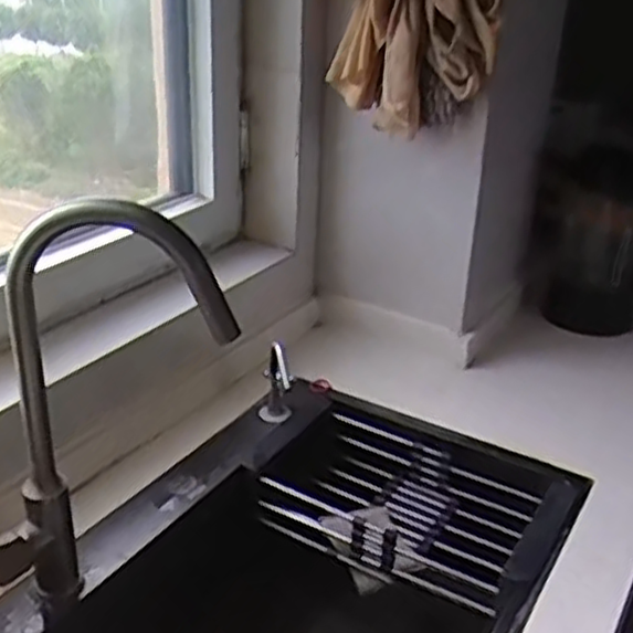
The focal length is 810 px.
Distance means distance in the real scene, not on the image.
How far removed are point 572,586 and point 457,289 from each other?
57.5 cm

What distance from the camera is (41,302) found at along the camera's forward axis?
109.8cm

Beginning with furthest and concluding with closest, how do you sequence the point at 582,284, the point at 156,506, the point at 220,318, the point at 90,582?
1. the point at 582,284
2. the point at 156,506
3. the point at 90,582
4. the point at 220,318

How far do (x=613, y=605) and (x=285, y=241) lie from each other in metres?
0.750

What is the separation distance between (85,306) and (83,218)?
0.506m

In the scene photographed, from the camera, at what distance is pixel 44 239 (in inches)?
26.04

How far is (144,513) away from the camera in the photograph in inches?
38.32

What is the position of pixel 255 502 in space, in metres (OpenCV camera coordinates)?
(-0.081, 0.246, 1.082)

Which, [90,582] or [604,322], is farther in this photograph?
[604,322]

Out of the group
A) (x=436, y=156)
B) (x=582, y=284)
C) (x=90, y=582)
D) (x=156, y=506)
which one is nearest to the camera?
(x=90, y=582)

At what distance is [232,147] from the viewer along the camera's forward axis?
1287mm

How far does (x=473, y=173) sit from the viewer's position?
1206mm

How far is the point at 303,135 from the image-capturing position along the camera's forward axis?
1274mm

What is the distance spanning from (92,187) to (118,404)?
55.9 centimetres

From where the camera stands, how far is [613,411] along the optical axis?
126.0cm

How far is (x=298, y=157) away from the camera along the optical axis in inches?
51.15

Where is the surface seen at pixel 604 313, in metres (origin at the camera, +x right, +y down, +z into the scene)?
(0.507, -0.006, 1.441)

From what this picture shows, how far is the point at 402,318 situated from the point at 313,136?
0.326 meters

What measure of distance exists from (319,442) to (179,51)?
62.3cm

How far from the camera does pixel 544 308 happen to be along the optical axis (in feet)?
4.781

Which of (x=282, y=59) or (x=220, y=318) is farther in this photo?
(x=282, y=59)

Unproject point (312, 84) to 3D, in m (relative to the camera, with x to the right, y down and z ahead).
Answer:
(-0.007, -0.355, 1.230)

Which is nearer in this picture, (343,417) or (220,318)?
(220,318)
